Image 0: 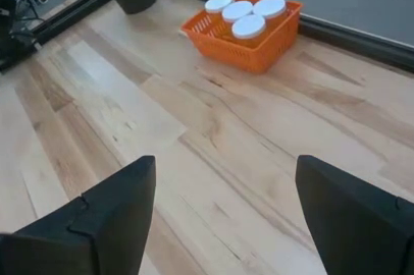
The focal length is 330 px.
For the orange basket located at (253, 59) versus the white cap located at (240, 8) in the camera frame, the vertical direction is down.
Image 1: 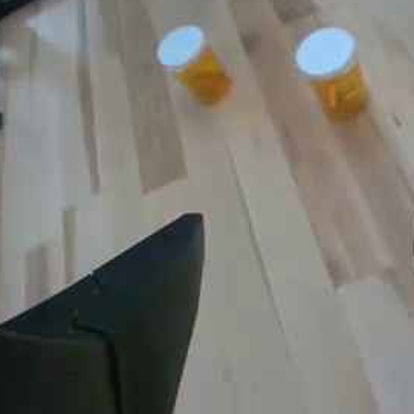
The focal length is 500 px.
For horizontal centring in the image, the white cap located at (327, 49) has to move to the left.
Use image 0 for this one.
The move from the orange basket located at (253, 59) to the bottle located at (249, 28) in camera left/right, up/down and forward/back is 0.7cm left, 4.0cm up and 0.9cm back.
